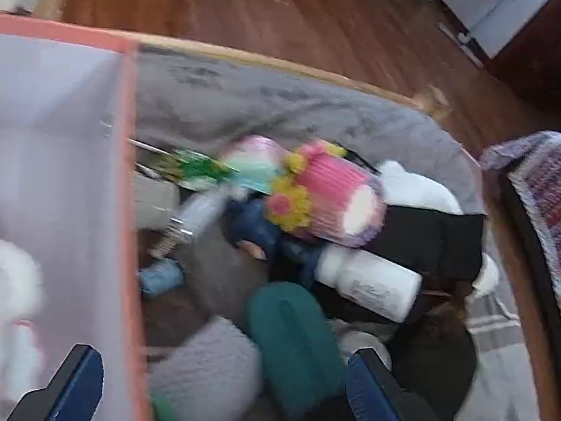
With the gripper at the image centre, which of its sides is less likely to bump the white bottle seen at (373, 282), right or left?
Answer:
left
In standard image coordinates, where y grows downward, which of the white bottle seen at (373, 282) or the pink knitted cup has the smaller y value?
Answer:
the pink knitted cup
